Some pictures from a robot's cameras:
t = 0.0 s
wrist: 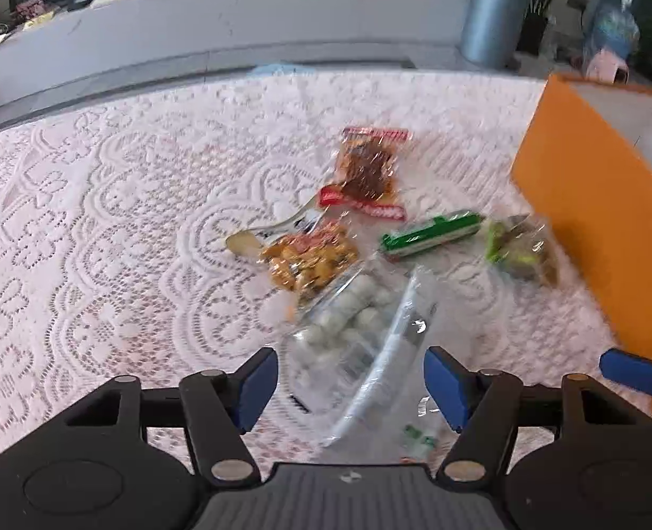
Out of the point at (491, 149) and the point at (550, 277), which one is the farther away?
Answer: the point at (491, 149)
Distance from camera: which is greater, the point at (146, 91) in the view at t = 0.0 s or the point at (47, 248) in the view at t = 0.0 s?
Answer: the point at (146, 91) in the view at t = 0.0 s
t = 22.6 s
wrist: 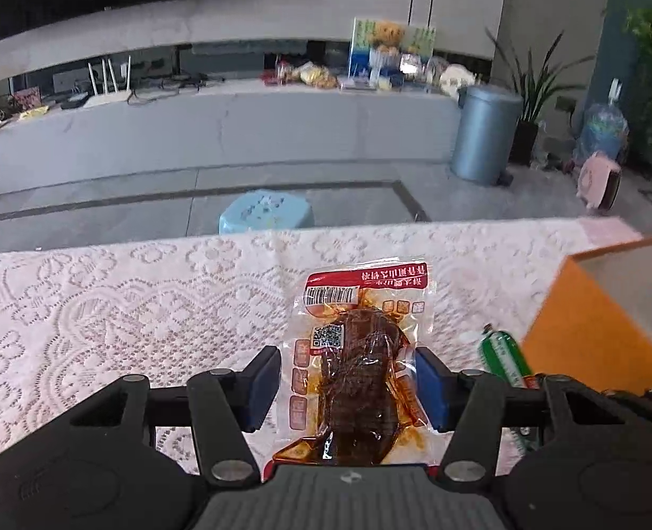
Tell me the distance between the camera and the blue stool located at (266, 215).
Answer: 976 mm
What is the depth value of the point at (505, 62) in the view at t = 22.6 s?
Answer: 1720 mm
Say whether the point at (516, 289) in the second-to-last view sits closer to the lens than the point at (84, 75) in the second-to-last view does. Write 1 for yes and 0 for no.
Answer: 1
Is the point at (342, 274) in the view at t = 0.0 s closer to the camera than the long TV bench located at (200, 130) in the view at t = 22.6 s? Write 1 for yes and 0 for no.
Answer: 1
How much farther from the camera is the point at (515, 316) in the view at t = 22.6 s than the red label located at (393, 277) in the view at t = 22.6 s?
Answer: 168 mm
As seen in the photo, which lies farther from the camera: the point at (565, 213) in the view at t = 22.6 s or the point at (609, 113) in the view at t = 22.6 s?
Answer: the point at (609, 113) in the view at t = 22.6 s
